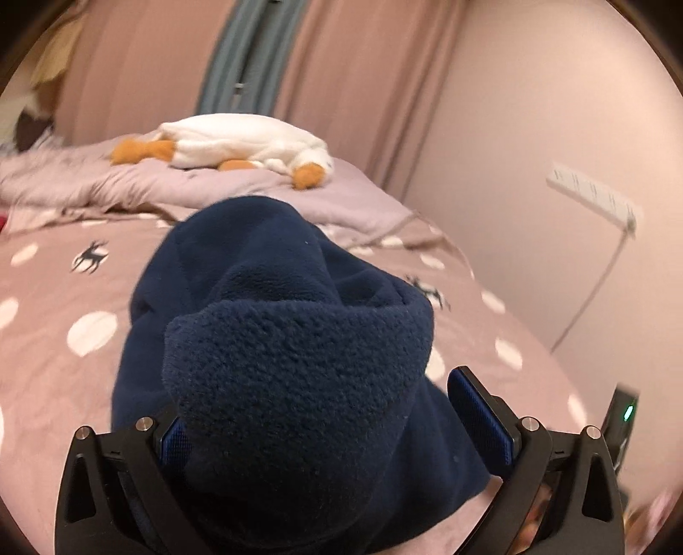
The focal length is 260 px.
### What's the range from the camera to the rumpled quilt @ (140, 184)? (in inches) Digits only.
15.2

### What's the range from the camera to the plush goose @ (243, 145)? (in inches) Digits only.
22.9

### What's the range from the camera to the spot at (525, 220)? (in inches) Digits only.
31.9

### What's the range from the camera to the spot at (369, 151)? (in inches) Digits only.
50.2

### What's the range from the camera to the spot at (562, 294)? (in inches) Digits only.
26.3

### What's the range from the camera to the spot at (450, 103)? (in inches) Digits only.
44.1

